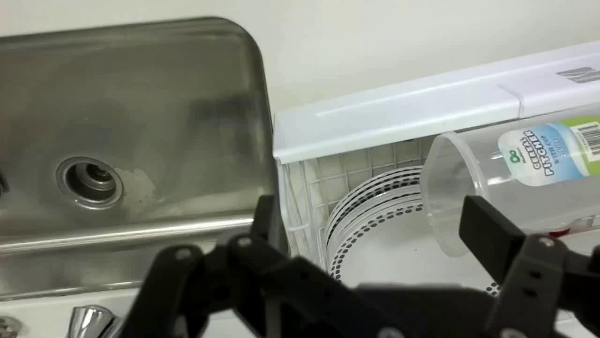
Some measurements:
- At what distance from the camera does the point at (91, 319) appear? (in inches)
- Estimated at 16.0 in.
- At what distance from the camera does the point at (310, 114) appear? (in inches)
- Somewhere near 15.3 in.
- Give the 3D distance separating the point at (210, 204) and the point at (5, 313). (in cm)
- Straight line: 39.7 cm.
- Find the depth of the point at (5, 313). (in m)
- 0.608 m from the camera.
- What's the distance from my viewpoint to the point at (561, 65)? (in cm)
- About 41.6 cm.
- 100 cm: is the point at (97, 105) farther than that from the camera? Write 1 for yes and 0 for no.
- 0
